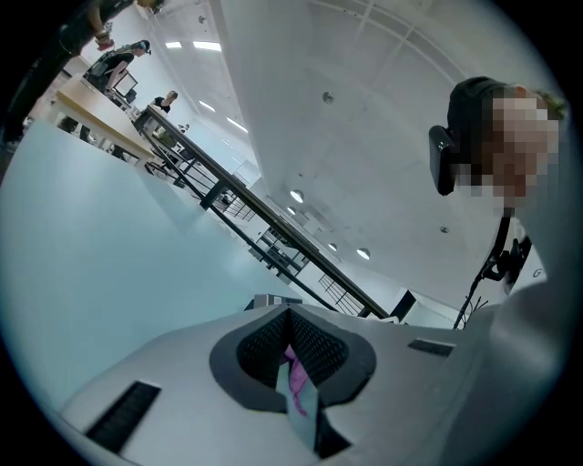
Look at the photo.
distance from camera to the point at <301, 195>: 424 cm
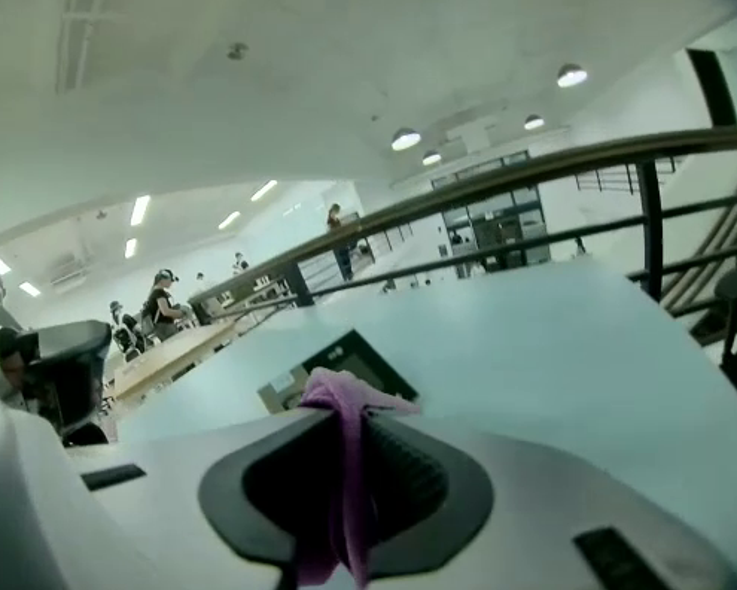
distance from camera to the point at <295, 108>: 279 cm
